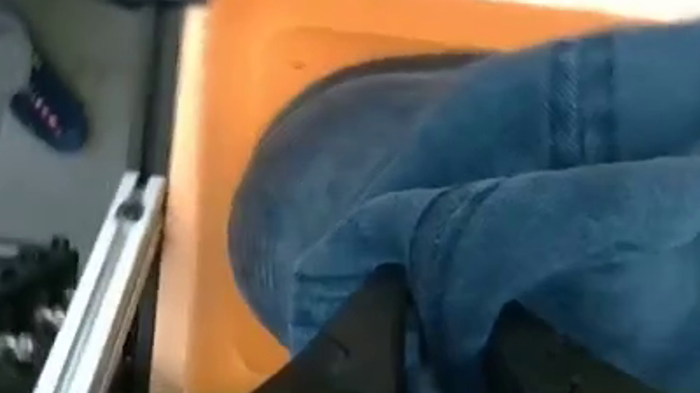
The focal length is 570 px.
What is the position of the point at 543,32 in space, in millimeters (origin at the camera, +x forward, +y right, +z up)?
(257, 90, 76)

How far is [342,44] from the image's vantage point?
0.260m

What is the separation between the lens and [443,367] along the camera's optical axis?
7.6 cm

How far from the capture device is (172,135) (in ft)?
0.867

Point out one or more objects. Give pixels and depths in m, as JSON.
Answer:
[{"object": "blue denim hat", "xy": [590, 220], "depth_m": 0.082}, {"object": "orange bin", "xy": [221, 186], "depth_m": 0.269}]

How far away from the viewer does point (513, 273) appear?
0.076 meters

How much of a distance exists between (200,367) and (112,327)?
67mm

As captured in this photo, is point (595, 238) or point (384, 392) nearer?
point (384, 392)

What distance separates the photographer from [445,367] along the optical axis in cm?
7.6

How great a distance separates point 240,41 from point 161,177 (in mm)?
73

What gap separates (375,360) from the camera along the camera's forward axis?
0.220ft

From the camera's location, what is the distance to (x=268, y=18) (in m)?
0.256

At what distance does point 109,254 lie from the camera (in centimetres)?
23.0

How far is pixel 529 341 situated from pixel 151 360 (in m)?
0.243

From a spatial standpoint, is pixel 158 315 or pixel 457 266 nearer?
pixel 457 266

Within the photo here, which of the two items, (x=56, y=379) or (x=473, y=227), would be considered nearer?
(x=473, y=227)

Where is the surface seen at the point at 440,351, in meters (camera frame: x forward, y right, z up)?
(0.076, 0.012, -0.021)

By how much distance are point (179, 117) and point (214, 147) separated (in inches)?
0.82
